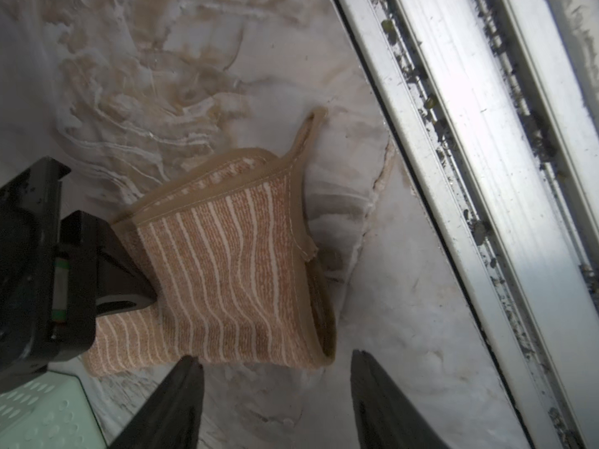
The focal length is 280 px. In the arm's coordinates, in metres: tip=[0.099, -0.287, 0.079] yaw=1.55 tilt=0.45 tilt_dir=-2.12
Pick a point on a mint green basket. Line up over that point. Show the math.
Mint green basket: pixel (39, 416)
Where the gripper would land: (325, 271)
Gap right in the picture ≈ -0.262 m
Gap up in the picture ≈ -0.176 m
Picture right, in the arm's axes = (cos(yaw), sin(yaw)) = (cos(1.55), sin(1.55)) = (0.021, 1.000)
Picture up, in the arm's axes = (-sin(yaw), cos(yaw)) = (-1.000, 0.021)
Move = gap right · picture right + gap up · picture up = -0.262 · (0.021, 1.000) + (-0.176) · (-1.000, 0.021) = (0.170, -0.266) m
Target = tip + move = (0.099, -0.287) + (0.170, -0.266) = (0.269, -0.553) m
Length of the move = √(0.170² + (-0.266)²) = 0.316 m
Lined up before the move (within 0.02 m)? 0.316 ≥ 0.02, so no
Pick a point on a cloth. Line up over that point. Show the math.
Cloth: pixel (214, 235)
Where the gripper would land: (325, 271)
Gap right in the picture ≈ -0.065 m
Gap up in the picture ≈ 0.015 m
Picture right, in the arm's axes = (cos(yaw), sin(yaw)) = (cos(1.55), sin(1.55)) = (0.021, 1.000)
Picture up, in the arm's axes = (-sin(yaw), cos(yaw)) = (-1.000, 0.021)
Move = gap right · picture right + gap up · picture up = -0.065 · (0.021, 1.000) + 0.015 · (-1.000, 0.021) = (-0.016, -0.065) m
Target = tip + move = (0.099, -0.287) + (-0.016, -0.065) = (0.083, -0.352) m
Length of the move = √((-0.016)² + (-0.065)²) = 0.067 m
Lined up before the move (within 0.02 m)? 0.067 ≥ 0.02, so no
